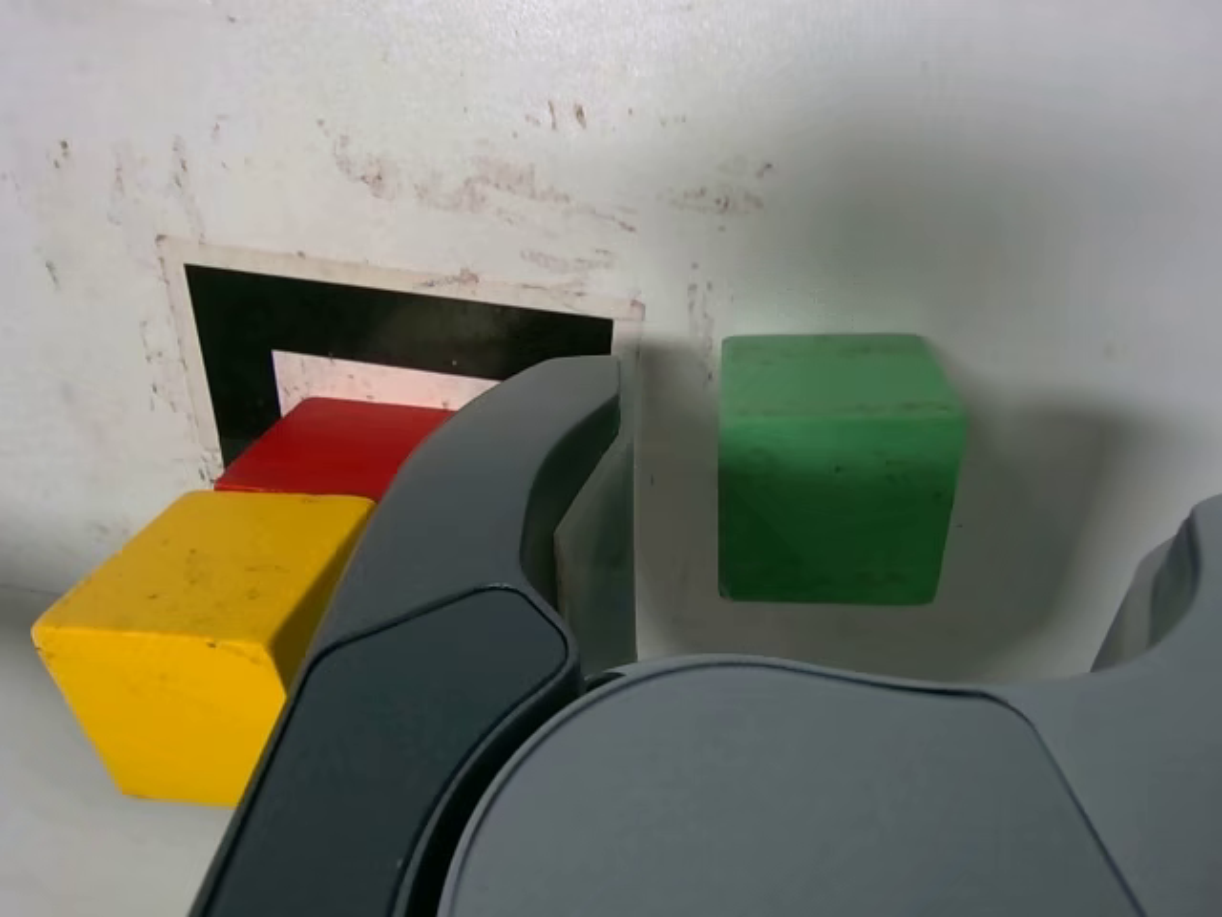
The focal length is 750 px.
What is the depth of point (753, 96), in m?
0.136
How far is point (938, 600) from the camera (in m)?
0.189
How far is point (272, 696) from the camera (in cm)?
11.5
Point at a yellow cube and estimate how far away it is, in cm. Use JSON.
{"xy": [189, 631], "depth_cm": 11.3}
